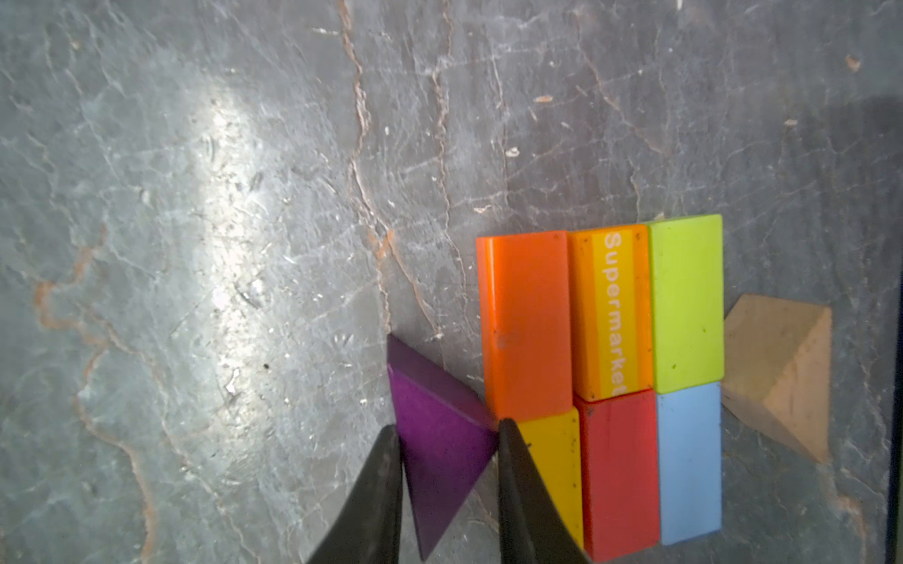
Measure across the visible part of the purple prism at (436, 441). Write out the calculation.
Real size ≈ 2.7 cm
Opposite edges: (401, 448), (496, 431)
Size in the image = √((496 - 401)² + (448 - 431)²) = 97 px
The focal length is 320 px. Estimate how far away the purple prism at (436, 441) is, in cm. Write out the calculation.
Distance = focal length × real size / size in the image = 320 × 2.7 / 97 = 8.9 cm
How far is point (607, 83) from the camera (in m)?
0.118
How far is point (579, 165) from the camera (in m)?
0.119
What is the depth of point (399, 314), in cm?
11.2
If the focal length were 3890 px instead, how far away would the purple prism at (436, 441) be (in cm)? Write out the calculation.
Distance = focal length × real size / size in the image = 3890 × 2.7 / 97 = 108.3 cm
